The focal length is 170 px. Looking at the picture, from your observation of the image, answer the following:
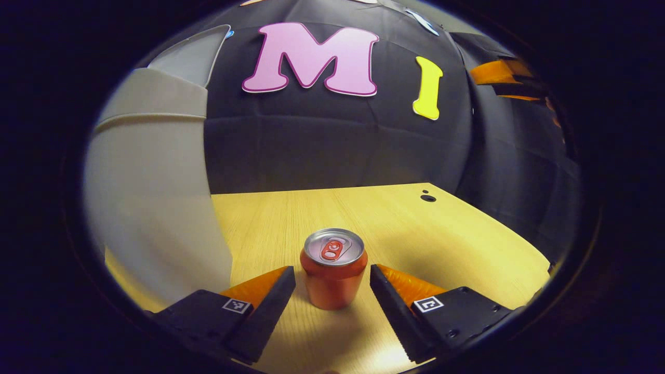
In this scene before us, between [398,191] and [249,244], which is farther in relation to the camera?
[398,191]

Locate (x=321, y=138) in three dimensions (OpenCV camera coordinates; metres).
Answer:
(-0.029, -0.167, 0.436)

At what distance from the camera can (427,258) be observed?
0.259 m

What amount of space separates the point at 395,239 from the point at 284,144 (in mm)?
381

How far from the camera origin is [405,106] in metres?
0.424

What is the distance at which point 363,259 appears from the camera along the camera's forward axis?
14.0cm

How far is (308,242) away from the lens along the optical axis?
14.7 cm

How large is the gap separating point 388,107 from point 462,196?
2.228 ft

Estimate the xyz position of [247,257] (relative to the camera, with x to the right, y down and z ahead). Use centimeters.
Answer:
(-15.1, 13.2, 24.7)

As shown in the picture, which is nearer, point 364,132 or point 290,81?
point 290,81

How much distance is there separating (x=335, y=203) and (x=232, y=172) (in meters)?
0.322

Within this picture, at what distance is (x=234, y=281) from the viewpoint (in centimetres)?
19.1

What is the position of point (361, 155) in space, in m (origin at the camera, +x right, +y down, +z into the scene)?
(0.091, -0.132, 0.498)

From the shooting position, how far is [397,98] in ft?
1.321

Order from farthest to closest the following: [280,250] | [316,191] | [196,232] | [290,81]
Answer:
[316,191], [290,81], [280,250], [196,232]

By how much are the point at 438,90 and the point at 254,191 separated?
764 millimetres

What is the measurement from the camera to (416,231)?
0.343 meters

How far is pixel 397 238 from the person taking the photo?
12.66 inches

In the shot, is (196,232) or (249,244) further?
(249,244)

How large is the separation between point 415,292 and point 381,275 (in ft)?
0.126

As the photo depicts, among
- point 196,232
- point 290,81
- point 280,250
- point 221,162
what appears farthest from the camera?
point 221,162

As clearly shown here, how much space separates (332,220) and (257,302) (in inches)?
12.39

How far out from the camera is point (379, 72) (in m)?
0.345
